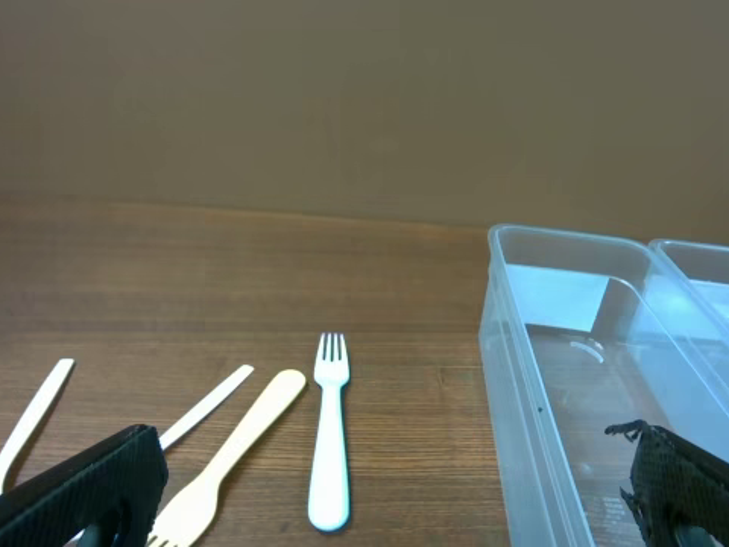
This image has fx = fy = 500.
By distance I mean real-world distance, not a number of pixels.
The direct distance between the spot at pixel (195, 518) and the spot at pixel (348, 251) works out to 0.328 m.
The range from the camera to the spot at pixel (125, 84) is 0.543 m.
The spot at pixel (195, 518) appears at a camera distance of 0.262 m.
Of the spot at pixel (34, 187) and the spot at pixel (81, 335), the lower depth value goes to the spot at pixel (81, 335).
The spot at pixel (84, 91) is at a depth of 0.548 m.
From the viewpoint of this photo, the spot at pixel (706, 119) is 0.551 m away.
